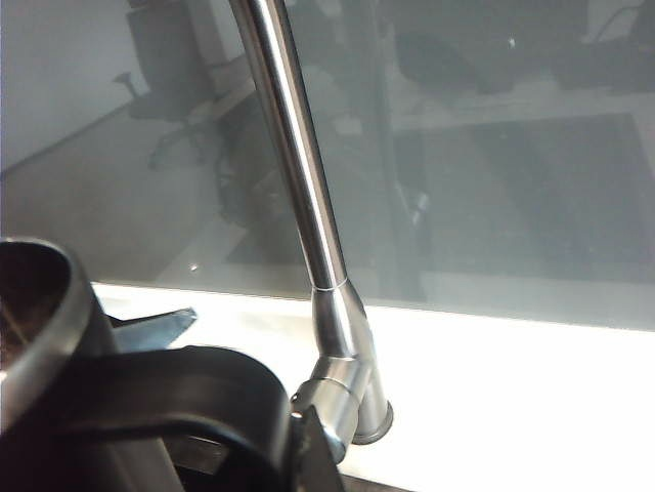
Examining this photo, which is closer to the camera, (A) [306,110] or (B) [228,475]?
(B) [228,475]

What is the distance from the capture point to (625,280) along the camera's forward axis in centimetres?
31.9

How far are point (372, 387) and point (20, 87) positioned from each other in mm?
366

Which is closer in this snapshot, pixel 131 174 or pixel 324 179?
pixel 324 179

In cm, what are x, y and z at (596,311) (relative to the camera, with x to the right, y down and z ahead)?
(19.0, 4.8, 33.8)

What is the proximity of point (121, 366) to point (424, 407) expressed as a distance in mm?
335

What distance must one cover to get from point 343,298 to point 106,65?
243 millimetres

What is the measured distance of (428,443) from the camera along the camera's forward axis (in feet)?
1.153

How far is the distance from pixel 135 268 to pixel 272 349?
17.0 cm

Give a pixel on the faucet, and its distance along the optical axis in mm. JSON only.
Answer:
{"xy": [297, 174], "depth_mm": 264}

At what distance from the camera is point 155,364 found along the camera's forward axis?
8.1 cm

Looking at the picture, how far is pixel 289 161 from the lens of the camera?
259mm

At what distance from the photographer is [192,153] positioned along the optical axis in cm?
36.0

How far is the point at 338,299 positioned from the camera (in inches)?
12.10

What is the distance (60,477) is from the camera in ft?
0.252

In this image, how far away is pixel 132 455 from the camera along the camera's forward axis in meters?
0.089

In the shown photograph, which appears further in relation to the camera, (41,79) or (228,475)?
(41,79)

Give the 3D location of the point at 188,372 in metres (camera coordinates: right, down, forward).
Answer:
(-0.025, 0.022, 0.079)
